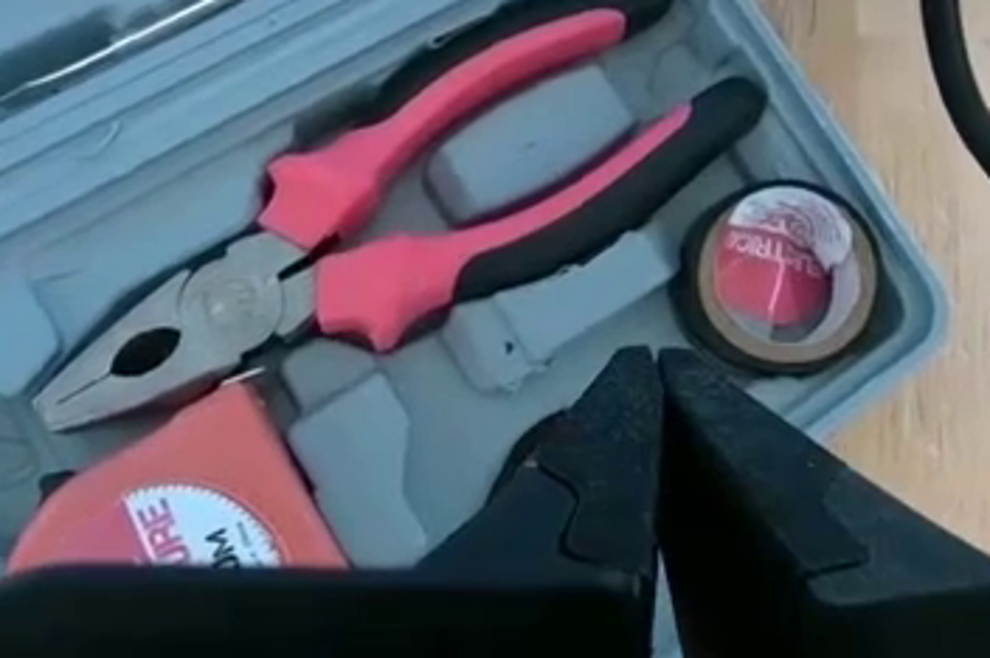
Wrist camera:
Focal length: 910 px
How far is the tape roll seen at (777,285) from where the picture was taken? Tell me briefly.
Answer:
Estimated at 20.1 cm.
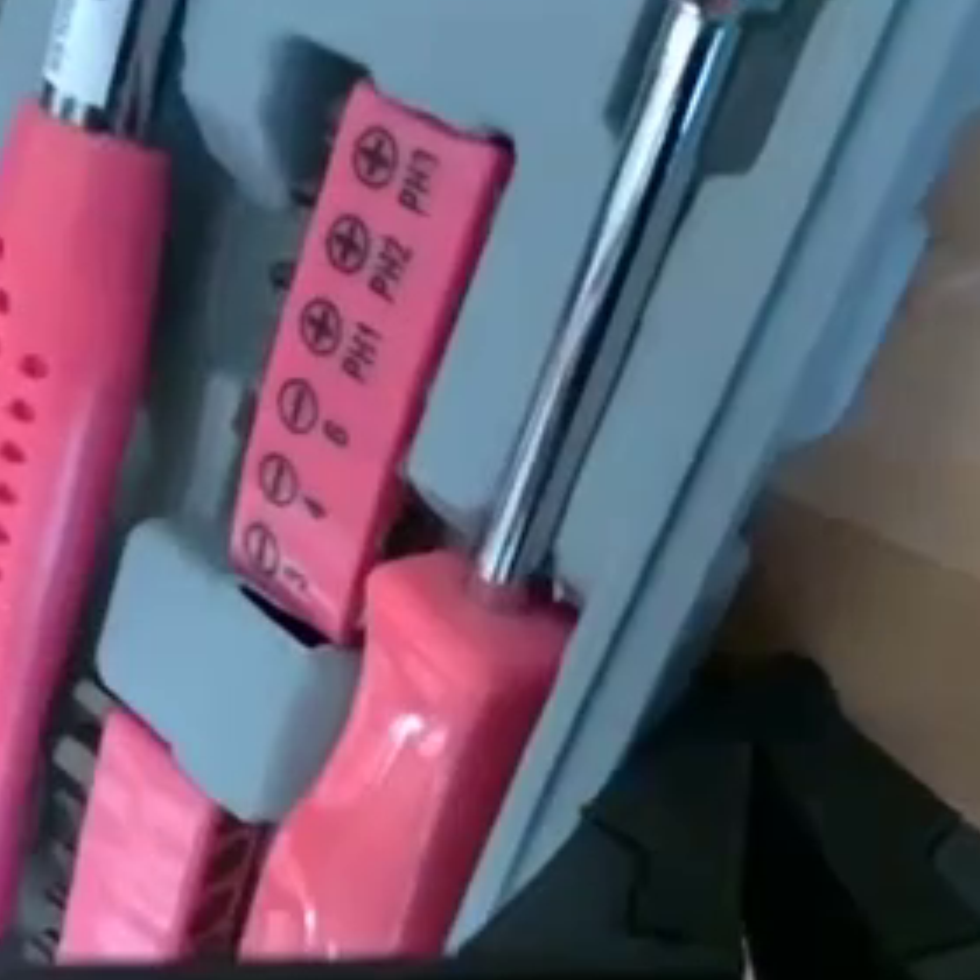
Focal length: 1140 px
How far is the red clip seen at (418,176) from where the picture was taken? Tell me briefly.
Answer:
Estimated at 8.7 cm.
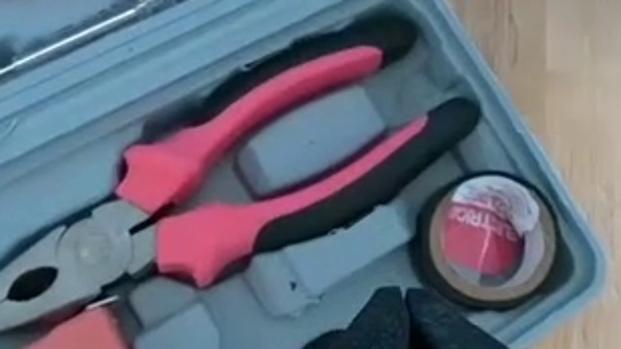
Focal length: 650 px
How far is the tape roll seen at (487,221) from where the picture was taken? Tell me briefly.
Answer:
Estimated at 20.3 cm.
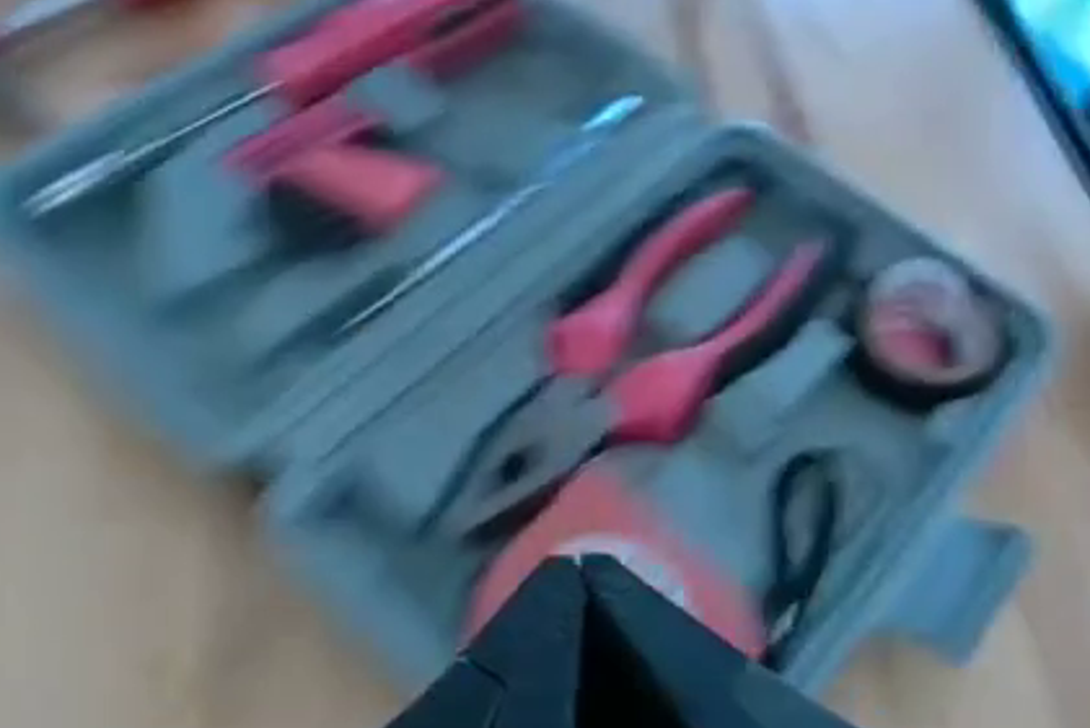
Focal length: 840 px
How far is the tool case from where the picture was taken? Tell me briefly.
Answer:
Estimated at 23.8 cm.
